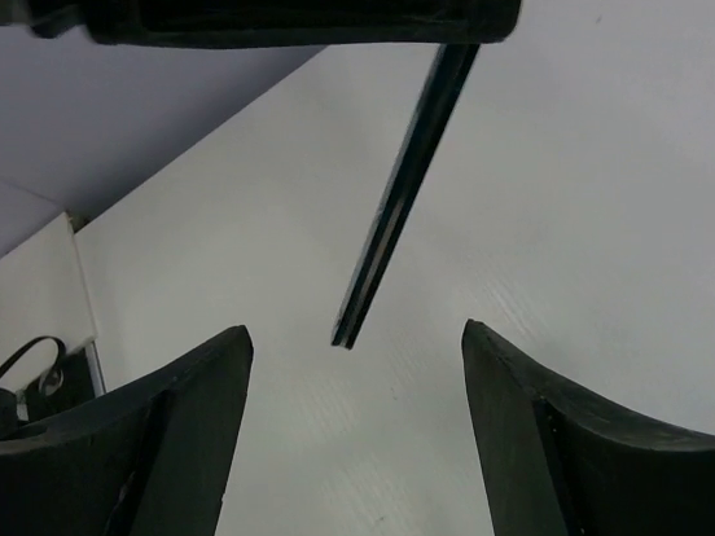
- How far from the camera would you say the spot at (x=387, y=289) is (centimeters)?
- Approximately 41.0 cm.
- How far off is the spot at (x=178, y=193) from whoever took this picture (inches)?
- Estimated at 21.2 in.
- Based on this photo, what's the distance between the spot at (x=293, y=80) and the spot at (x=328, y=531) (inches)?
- Around 16.8 in, point to point.
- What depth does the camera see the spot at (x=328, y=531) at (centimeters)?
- Around 35.2 cm.
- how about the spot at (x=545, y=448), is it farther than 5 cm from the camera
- Yes
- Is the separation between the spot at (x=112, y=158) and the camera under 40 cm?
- No
